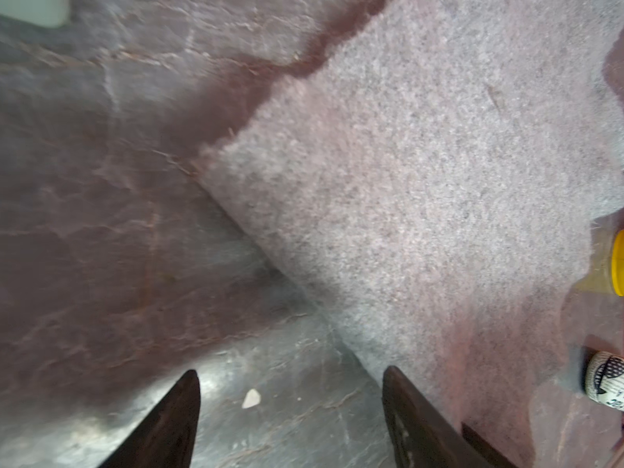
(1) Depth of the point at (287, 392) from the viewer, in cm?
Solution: about 13.8 centimetres
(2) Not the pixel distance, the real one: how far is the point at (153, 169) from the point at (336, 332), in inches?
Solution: about 4.8 inches
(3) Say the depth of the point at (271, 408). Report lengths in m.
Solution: about 0.134 metres
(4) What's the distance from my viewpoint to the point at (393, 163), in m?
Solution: about 0.129 metres
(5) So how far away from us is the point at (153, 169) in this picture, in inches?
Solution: about 4.1 inches
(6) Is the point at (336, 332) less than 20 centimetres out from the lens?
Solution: yes
